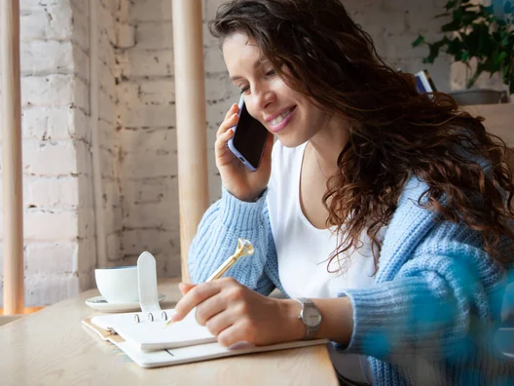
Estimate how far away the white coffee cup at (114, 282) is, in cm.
94.6
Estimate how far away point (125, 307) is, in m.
0.944
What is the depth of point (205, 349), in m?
0.616
